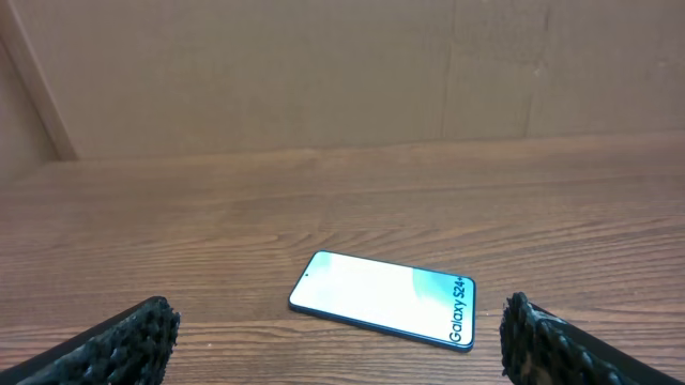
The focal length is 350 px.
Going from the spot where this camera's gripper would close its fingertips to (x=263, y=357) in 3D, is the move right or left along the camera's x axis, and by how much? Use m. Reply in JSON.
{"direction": "left", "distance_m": 0.061}

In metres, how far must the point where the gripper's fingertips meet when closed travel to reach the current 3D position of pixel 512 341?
0.049

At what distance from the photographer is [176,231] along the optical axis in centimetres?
42.4

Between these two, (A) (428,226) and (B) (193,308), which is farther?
(A) (428,226)

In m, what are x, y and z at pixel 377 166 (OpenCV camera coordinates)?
(0.052, -0.042, 0.544)

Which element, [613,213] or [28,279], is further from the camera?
[613,213]

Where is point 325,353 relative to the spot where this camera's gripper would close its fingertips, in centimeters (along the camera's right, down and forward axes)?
(-1.3, 9.1, 17.5)

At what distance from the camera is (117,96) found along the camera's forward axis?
22.69 inches

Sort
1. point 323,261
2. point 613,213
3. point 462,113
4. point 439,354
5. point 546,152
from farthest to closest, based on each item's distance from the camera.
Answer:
point 462,113
point 546,152
point 613,213
point 323,261
point 439,354

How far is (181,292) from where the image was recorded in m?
0.336

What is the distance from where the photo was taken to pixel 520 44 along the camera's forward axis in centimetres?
54.0

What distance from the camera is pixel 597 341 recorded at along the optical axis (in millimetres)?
70

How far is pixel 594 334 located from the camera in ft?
0.885

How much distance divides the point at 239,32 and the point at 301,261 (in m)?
0.378

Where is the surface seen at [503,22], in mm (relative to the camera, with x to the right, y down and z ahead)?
(244, -259, 525)

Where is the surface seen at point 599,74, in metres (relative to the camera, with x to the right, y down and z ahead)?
(0.418, -0.194, 0.562)

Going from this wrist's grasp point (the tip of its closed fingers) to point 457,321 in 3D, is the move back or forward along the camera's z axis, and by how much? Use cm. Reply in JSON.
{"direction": "forward", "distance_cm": 18.4}

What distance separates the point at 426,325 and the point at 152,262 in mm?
293

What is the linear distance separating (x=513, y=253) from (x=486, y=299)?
7.5 cm

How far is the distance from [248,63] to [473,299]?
47.2 cm

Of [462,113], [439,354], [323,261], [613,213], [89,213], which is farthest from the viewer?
[462,113]

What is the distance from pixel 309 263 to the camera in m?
0.347

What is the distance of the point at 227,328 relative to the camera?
0.967 ft

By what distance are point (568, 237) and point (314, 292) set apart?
0.912 ft

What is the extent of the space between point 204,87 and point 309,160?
8.31 inches

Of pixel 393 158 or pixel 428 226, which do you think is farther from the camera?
pixel 393 158

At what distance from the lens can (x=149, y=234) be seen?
16.64 inches
